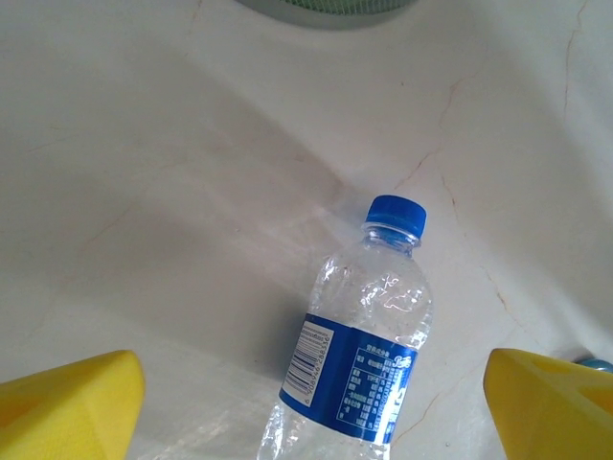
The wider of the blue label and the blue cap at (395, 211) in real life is the blue label.
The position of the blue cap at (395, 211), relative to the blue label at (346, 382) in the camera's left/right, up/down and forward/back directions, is 0.03 m right, 0.07 m up and 0.03 m forward.
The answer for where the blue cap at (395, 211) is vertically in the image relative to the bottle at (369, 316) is up.
